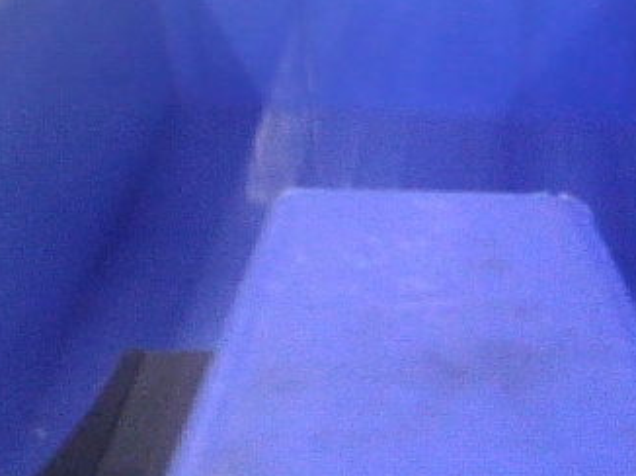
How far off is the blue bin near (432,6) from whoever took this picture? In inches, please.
roughly 22.3in
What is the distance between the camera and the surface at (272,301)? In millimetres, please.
roughly 94mm
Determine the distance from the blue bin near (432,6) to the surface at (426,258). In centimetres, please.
roughly 49.1cm
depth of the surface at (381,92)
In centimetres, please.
roughly 60.9cm
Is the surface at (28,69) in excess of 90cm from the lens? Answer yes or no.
no
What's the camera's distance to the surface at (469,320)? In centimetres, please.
roughly 8.9cm
